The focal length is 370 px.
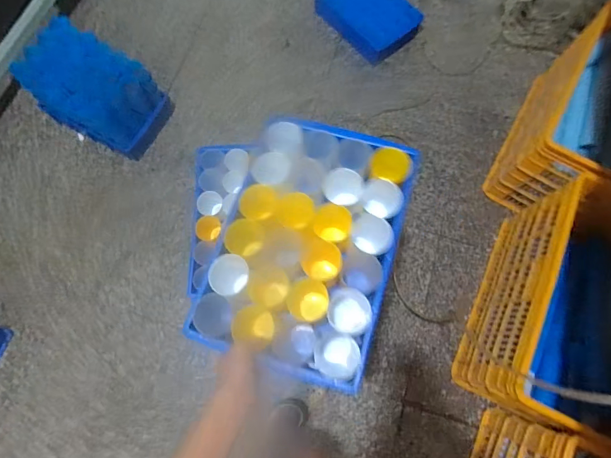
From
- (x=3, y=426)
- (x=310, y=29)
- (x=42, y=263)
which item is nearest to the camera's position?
(x=3, y=426)

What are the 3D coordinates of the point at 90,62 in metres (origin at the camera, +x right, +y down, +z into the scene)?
(-0.676, -0.523, 1.166)

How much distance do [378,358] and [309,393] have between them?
24.9cm

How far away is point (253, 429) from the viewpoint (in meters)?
1.130

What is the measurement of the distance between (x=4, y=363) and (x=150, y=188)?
2.312 feet

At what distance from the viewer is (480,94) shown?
1.465 m

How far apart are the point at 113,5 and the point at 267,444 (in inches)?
70.08

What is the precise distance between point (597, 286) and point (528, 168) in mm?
402

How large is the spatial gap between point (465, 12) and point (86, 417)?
199.0 cm

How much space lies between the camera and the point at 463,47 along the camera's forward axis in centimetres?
156.0

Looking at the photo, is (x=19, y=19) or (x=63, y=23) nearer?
(x=63, y=23)

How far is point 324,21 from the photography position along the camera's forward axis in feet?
4.842

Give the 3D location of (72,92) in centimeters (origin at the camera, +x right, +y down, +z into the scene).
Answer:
(-74.2, -43.4, 118.2)

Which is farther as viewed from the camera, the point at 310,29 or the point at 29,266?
the point at 310,29

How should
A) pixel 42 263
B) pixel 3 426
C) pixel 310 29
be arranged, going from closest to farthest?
pixel 3 426, pixel 42 263, pixel 310 29

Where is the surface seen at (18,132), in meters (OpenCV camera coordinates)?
(-1.055, -0.356, 1.365)

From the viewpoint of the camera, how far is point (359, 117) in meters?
1.451

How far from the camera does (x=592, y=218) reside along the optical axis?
1106 mm

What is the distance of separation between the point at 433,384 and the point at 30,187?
1.541 meters

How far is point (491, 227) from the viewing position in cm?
132.5

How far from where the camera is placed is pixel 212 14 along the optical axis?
1.576 metres

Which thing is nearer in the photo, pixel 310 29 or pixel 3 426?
pixel 3 426

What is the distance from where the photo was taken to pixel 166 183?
1356 millimetres
